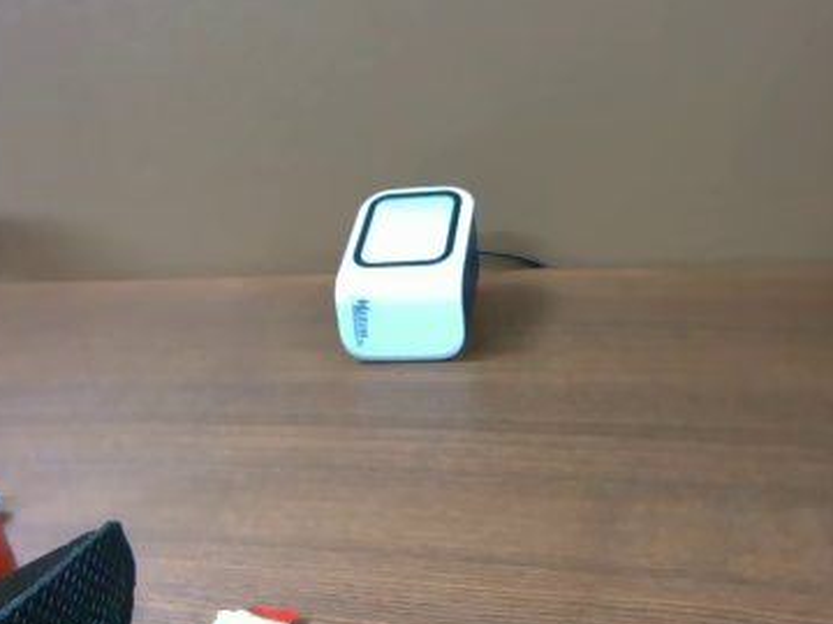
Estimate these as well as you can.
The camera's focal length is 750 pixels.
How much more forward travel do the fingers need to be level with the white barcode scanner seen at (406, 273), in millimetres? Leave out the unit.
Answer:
397
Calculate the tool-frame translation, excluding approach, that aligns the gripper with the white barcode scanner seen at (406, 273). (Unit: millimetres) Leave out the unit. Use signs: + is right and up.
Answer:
[-63, -129]
